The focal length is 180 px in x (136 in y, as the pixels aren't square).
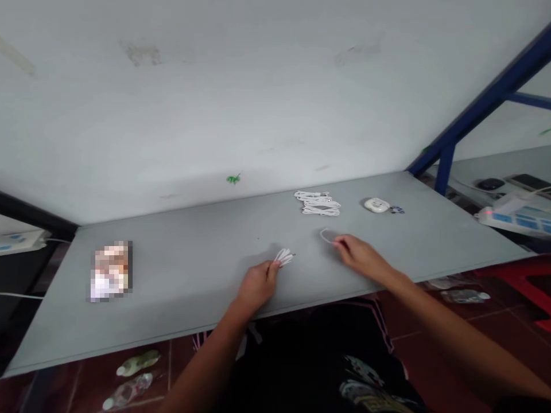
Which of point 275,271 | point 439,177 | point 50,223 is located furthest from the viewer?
point 439,177

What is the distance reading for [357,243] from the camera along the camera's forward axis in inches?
15.05

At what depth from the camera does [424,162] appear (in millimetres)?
655

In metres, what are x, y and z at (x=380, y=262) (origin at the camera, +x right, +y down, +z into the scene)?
(0.191, 0.138, 0.365)

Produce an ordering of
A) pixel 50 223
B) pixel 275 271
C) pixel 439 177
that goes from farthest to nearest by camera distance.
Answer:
pixel 439 177
pixel 50 223
pixel 275 271

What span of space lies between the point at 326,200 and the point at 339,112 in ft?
1.077

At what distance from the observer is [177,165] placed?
0.461 metres

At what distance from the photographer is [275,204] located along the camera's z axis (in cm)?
55.9

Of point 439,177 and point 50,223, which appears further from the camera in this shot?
point 439,177

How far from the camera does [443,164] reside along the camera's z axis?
0.624m

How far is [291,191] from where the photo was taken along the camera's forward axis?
1.960 feet

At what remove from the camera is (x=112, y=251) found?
0.431 m

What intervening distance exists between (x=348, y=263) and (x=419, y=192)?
0.497 meters

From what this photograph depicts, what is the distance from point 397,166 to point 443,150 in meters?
0.117

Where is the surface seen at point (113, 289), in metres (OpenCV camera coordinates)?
(-0.378, 0.257, 0.391)

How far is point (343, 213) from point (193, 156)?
68.5cm

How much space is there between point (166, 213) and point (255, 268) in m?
0.335

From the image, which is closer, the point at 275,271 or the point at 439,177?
the point at 275,271

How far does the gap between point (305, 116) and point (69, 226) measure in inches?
31.63

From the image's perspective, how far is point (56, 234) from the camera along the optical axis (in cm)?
48.2

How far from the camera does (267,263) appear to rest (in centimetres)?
38.6

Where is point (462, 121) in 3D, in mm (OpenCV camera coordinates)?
(480, -294, 532)
